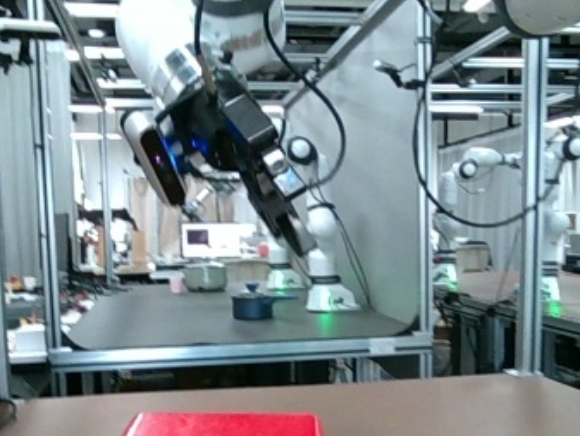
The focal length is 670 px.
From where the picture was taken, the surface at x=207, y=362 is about 1.98 m away.
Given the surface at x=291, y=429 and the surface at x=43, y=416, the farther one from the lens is the surface at x=43, y=416.
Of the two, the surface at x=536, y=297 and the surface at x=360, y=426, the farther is the surface at x=536, y=297.
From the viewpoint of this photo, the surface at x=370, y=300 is 2.74 m away.
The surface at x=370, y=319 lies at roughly 2.54 m from the camera.
